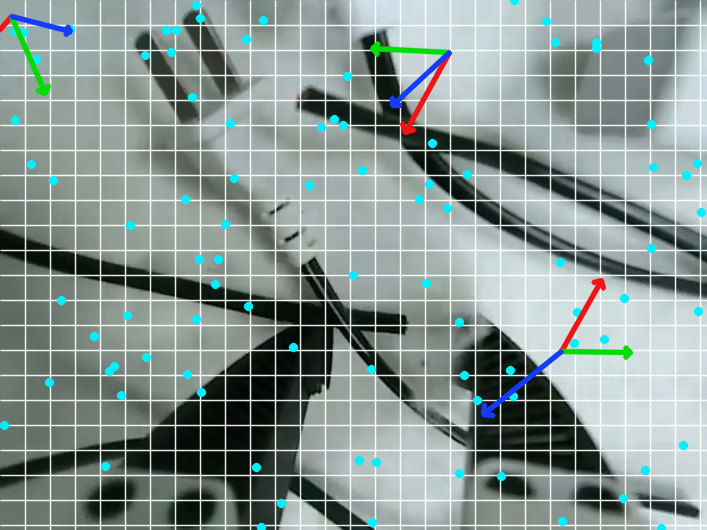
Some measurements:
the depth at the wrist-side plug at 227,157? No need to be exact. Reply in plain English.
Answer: The wrist-side plug at 227,157 is at a depth of 0.11 m.
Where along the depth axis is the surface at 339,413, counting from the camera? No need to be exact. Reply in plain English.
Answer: The camera sees the surface at 339,413 at a depth of 0.13 m.
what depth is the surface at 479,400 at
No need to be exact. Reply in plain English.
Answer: The picture puts the surface at 479,400 at a depth of 0.10 m.
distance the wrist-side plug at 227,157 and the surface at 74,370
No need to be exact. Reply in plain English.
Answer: The Euclidean distance from the wrist-side plug at 227,157 to the surface at 74,370 measures 0.07 m.
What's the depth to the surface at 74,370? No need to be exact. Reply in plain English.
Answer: Along the camera's viewing axis, the surface at 74,370 is 0.13 m out.
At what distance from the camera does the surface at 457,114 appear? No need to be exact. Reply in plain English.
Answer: The depth of the surface at 457,114 is 0.11 m.
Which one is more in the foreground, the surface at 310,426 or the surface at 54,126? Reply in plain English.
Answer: Depth-wise, of the surface at 310,426 and the surface at 54,126, the nearer is the surface at 54,126.
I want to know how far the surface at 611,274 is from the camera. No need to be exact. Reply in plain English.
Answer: The distance between the camera and the surface at 611,274 comes out to 0.12 m.
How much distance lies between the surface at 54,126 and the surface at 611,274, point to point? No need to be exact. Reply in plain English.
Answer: The direct distance between the surface at 54,126 and the surface at 611,274 works out to 0.13 m.
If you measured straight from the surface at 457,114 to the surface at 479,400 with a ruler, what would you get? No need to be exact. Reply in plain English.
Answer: The Euclidean distance from the surface at 457,114 to the surface at 479,400 measures 0.06 m.
